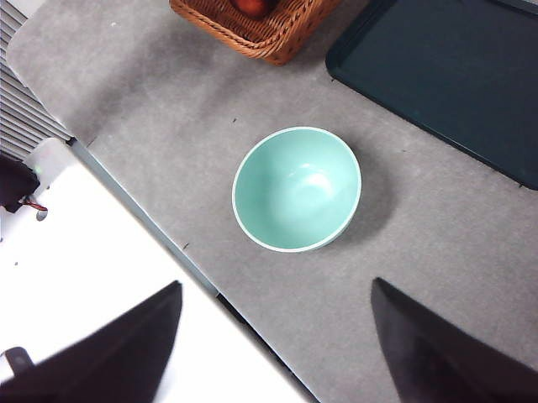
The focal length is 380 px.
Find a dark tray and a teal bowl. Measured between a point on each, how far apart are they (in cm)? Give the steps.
Dark tray: pixel (450, 65), depth ≈ 38.4 cm
Teal bowl: pixel (296, 192), depth ≈ 39.1 cm
Gap across the image ≈ 20.2 cm
Depth gap = 39.1 - 38.4 = 0.7 cm
Total distance = √(gap across the image² + depth gap²) = √(20.2² + 0.7²) = 20.2 cm
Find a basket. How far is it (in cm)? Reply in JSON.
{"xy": [273, 39], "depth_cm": 38.9}
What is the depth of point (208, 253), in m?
0.406
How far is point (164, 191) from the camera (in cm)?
45.1
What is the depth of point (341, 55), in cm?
43.1
